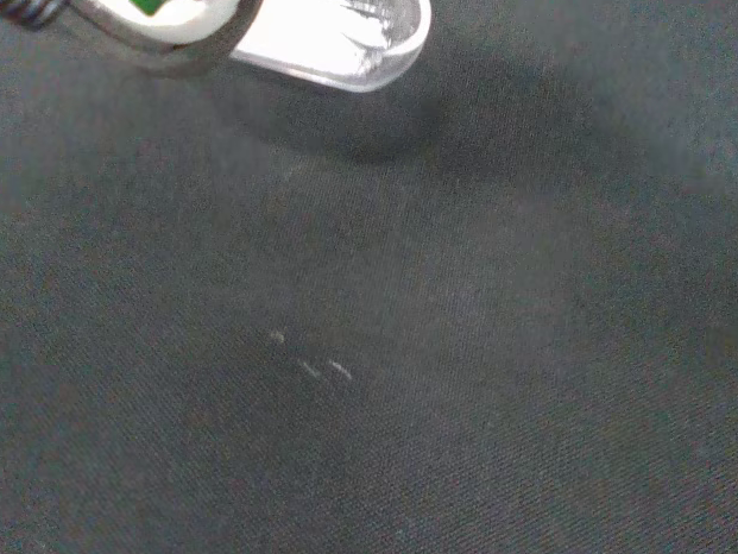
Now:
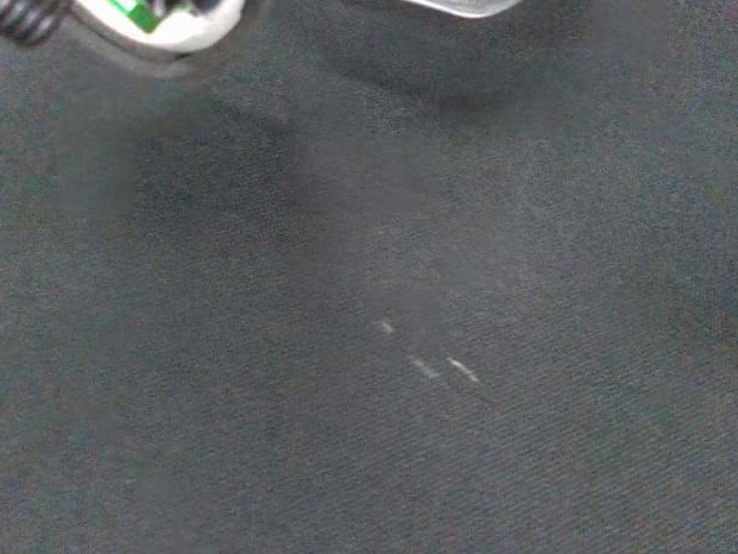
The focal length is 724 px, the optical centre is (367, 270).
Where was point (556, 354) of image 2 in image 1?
[417, 356]
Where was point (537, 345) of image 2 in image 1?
[402, 349]
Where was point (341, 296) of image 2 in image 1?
[245, 314]
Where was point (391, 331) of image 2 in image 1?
[284, 340]
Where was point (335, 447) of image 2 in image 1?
[234, 431]
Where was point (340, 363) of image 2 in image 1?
[241, 366]
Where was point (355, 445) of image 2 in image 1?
[250, 429]
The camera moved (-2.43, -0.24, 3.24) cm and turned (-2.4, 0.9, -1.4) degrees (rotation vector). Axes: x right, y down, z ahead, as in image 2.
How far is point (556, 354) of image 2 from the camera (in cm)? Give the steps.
In image 1: (417, 356)
Lens distortion: small
Corrected for the turn = (417, 356) rotated by (2.4, -0.9, 1.4) degrees = (404, 326)
Parallax in x = 404 - 556 = -152 px
Pixels from centre = 404 - 367 = 37 px
Depth = (focal length × move right - pixels from centre × move ahead) / parallax = (724 × (-2.43) - 37 × 3.24) / (-152) = (-1759.32 - 119.88) / (-152) = -1879.2 / (-152) = 12.4 cm
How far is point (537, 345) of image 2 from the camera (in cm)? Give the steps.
In image 1: (402, 349)
Lens distortion: small
Corrected for the turn = (402, 349) rotated by (2.4, -0.9, 1.4) degrees = (389, 319)
Parallax in x = 389 - 537 = -148 px
Pixels from centre = 389 - 367 = 22 px
Depth = (focal length × move right - pixels from centre × move ahead) / parallax = (724 × (-2.43) - 22 × 3.24) / (-148) = (-1759.32 - 71.28) / (-148) = -1830.6 / (-148) = 12.4 cm
